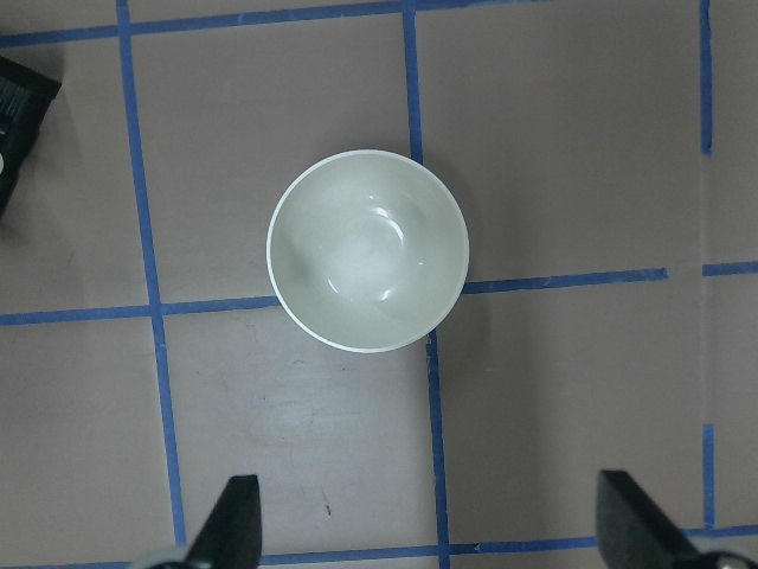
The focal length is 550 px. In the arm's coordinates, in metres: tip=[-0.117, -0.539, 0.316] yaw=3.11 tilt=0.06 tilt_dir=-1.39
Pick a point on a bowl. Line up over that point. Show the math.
Bowl: pixel (367, 243)
Where the gripper would land: (405, 343)
Error right in the image ≈ -0.029 m
Error up in the image ≈ 0.077 m
Image right, in the arm's axes = (cos(yaw), sin(yaw)) = (cos(3.11), sin(3.11)) = (-1.000, 0.032)
Image up, in the arm's axes = (-sin(yaw), cos(yaw)) = (-0.032, -1.000)
Move = error right · image right + error up · image up = -0.029 · (-1.000, 0.032) + 0.077 · (-0.032, -1.000) = (0.027, -0.078) m
New position = tip + move = (-0.117, -0.539) + (0.027, -0.078) = (-0.090, -0.617) m
Length of the move = √(0.027² + (-0.078)²) = 0.083 m
Lined up before the move (within 0.02 m)? 0.083 ≥ 0.02, so no
